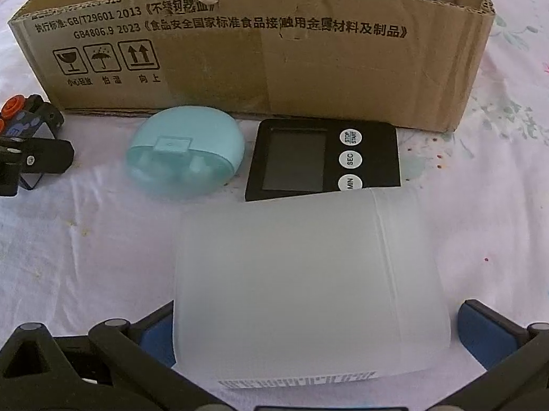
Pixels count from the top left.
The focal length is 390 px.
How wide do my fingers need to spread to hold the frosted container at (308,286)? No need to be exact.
0.06 m.
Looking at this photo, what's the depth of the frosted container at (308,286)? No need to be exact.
0.12 m.
